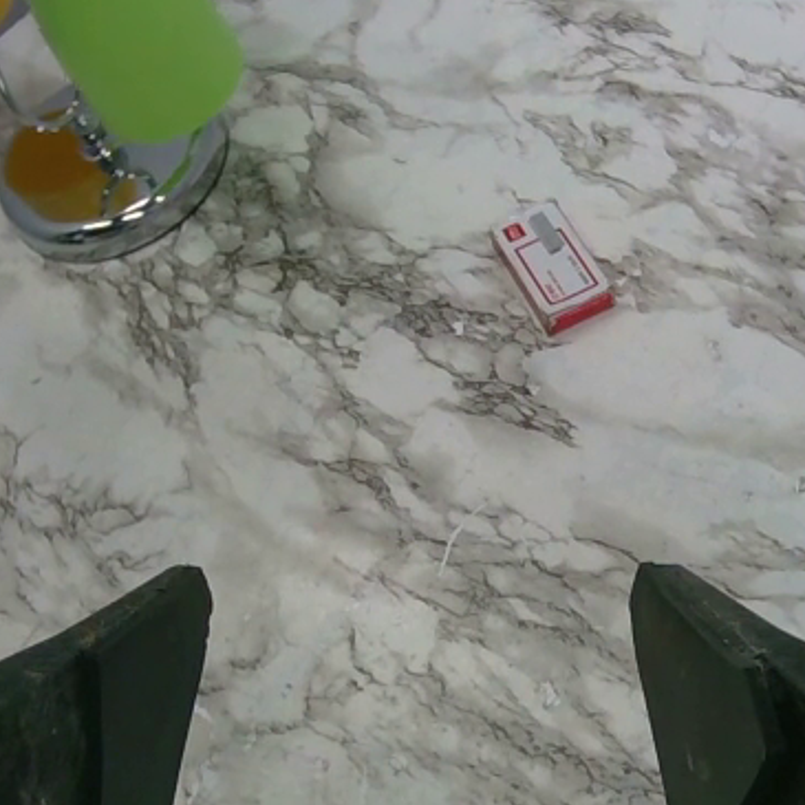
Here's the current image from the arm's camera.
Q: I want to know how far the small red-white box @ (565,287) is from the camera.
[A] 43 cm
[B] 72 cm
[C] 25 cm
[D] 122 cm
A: A
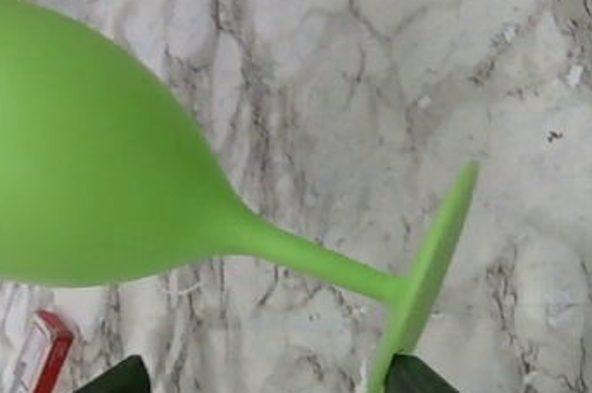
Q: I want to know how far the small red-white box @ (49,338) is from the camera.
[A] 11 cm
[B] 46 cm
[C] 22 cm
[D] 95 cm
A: B
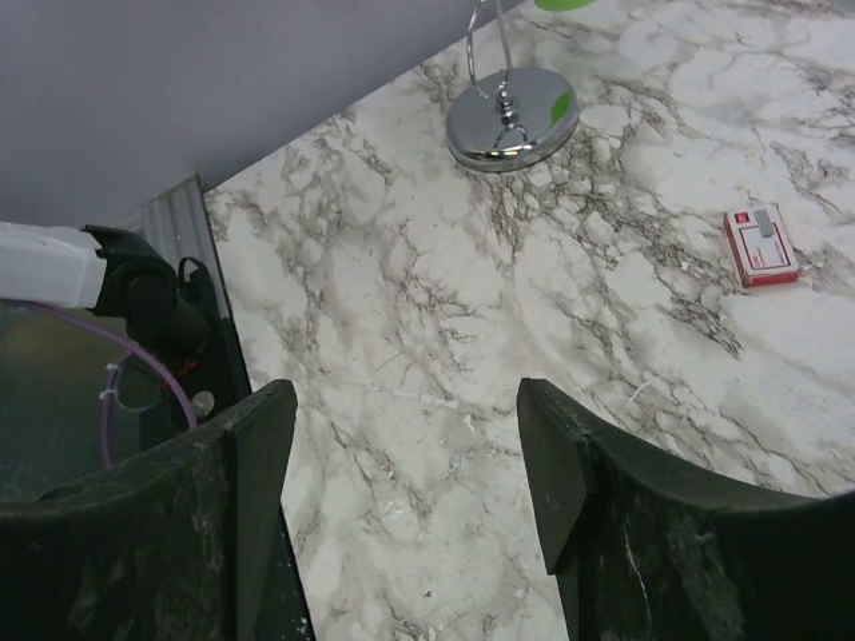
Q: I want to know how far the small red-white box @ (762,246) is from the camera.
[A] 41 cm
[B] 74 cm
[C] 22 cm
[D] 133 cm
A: A
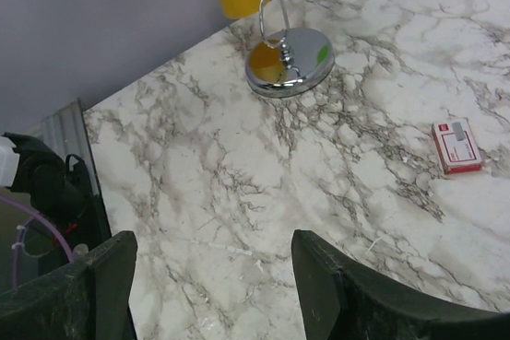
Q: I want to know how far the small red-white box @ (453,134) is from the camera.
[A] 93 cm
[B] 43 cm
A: B
